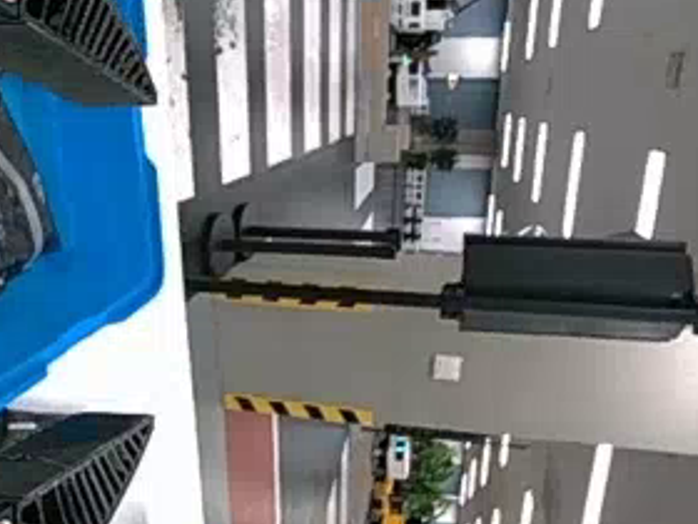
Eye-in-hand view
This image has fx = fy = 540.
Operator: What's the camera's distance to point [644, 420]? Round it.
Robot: Approximately 2.5m
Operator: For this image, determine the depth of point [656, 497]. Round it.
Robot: Approximately 3.6m
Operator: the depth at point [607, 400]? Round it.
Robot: Approximately 2.5m
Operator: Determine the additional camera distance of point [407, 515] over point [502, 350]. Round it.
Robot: Approximately 7.6m
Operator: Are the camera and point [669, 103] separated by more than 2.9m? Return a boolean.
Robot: True
